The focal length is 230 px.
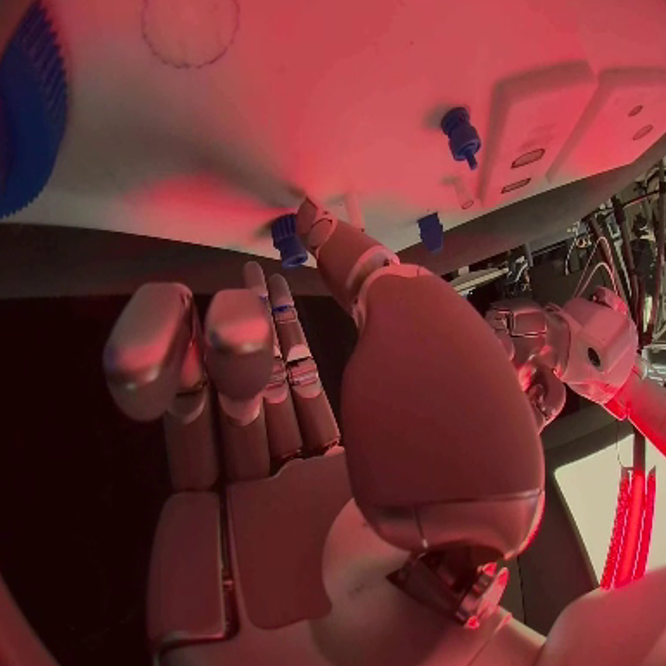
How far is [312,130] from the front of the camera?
75 millimetres

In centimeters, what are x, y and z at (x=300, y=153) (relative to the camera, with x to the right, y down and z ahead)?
(-1.4, -5.9, 8.4)

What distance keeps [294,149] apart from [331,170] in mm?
24

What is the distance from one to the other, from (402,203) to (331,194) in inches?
2.32

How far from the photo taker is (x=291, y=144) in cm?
7.8

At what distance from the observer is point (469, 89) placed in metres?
0.062

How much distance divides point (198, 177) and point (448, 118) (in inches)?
4.20

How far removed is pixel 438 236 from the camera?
6.96 inches

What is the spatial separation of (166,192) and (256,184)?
0.040 meters

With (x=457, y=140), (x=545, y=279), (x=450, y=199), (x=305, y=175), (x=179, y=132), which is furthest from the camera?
(x=545, y=279)

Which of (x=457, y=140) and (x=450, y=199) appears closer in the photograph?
(x=457, y=140)

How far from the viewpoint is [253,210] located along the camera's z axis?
111 millimetres

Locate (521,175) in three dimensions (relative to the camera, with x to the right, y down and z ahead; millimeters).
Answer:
(133, -88, 116)

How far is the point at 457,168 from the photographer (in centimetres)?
11.7

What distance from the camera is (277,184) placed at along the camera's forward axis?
0.322 ft

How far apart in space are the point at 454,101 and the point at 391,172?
4.8 cm

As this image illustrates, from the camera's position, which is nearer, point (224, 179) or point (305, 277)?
point (224, 179)

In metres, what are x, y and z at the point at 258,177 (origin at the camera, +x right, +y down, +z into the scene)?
(-0.033, -0.054, 0.090)

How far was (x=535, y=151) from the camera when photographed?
0.089 m

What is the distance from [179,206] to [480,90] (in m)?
0.135

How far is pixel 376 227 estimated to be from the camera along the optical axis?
18.0cm

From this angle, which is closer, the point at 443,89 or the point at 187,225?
the point at 443,89

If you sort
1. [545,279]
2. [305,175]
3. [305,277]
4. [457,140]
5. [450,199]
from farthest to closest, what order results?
[545,279] > [305,277] > [450,199] > [305,175] > [457,140]
